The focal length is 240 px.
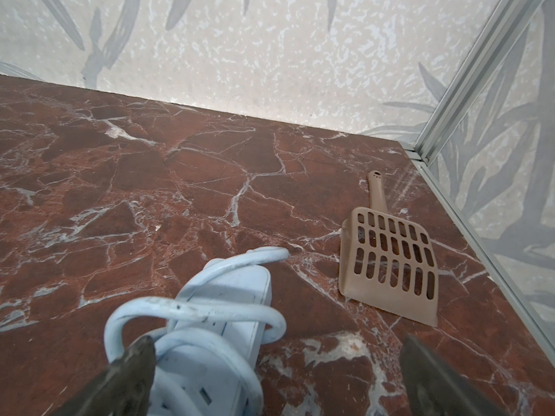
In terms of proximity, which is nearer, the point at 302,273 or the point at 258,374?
the point at 258,374

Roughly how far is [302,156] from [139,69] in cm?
29.7

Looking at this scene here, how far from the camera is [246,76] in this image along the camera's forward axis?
40.6 cm

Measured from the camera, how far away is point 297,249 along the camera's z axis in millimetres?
239

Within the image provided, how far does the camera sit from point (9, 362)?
144 millimetres

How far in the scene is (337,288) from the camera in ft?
0.72

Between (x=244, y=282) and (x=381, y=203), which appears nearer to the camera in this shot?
(x=244, y=282)

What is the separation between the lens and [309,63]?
0.40 m

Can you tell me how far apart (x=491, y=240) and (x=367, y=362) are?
31.3 centimetres

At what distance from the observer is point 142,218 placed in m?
0.23

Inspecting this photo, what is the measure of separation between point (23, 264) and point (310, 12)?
0.42 metres

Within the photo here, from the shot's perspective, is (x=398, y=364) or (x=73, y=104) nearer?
(x=398, y=364)

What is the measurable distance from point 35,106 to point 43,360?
32.3 centimetres

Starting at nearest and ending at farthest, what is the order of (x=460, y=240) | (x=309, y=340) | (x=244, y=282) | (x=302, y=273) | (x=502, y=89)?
(x=244, y=282)
(x=309, y=340)
(x=302, y=273)
(x=460, y=240)
(x=502, y=89)

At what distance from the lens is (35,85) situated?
13.88 inches

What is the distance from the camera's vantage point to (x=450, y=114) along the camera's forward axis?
43.3 cm

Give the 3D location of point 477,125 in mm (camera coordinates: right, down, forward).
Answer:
(326, -126, 399)

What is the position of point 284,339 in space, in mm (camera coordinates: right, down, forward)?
(5, 90, 181)

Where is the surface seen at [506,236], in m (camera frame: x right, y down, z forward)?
(0.319, 0.037, 0.342)

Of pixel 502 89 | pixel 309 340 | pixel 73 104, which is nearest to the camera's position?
pixel 309 340

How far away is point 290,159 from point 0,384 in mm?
310

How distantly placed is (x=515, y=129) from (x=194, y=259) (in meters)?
0.45

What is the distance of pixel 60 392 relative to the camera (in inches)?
5.49
